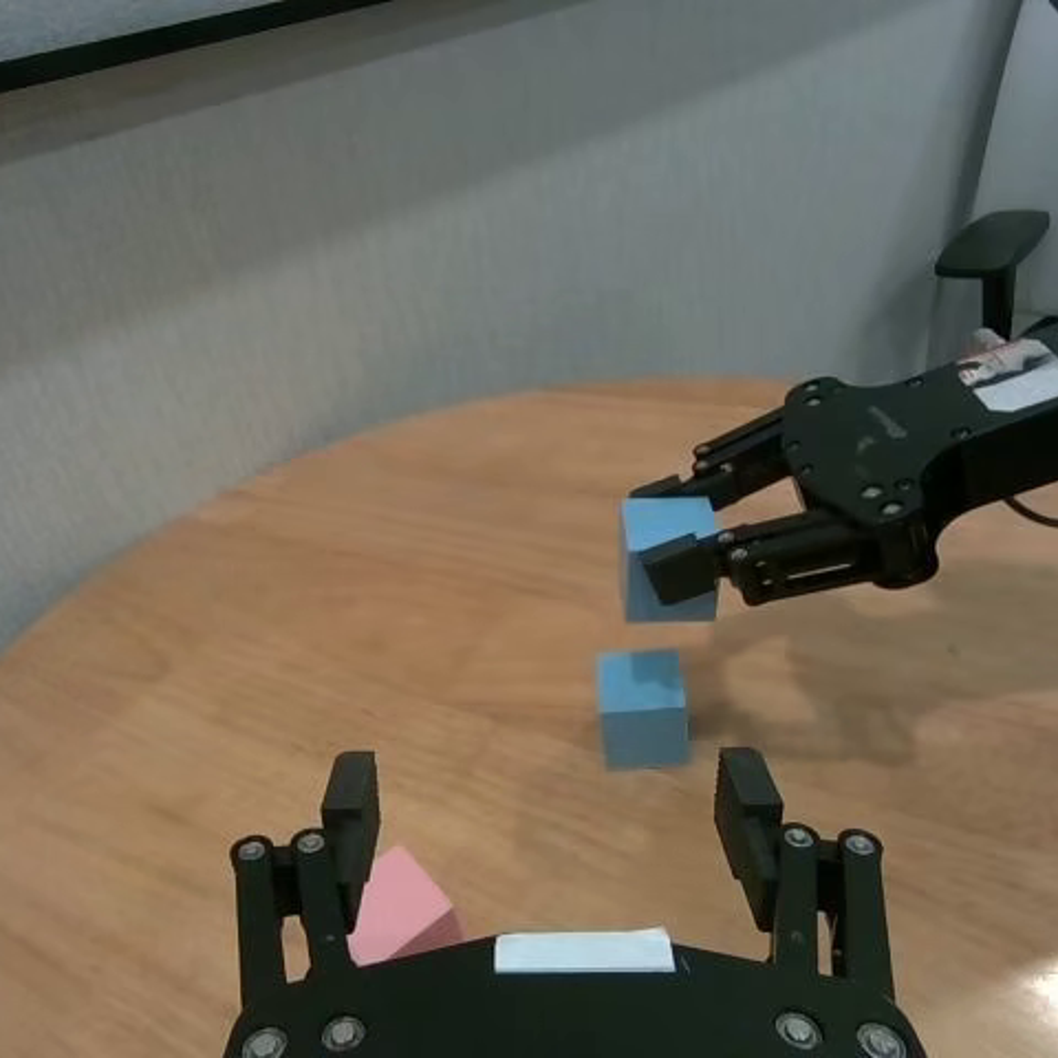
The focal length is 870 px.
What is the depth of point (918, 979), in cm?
23.8
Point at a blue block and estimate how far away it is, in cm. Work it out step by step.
Pixel: (642, 684)
Endpoints: (639, 653), (646, 765)
Size in pixels = √((646 - 639)² + (765 - 653)²) = 112 px
Physical size ≈ 4.0 cm
Distance from the camera = focal length · physical size / size in pixels = 870 · 4.0 / 112 = 31.1 cm
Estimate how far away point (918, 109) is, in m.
1.070
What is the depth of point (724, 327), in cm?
90.9
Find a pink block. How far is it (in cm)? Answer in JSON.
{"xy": [406, 915], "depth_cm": 24.7}
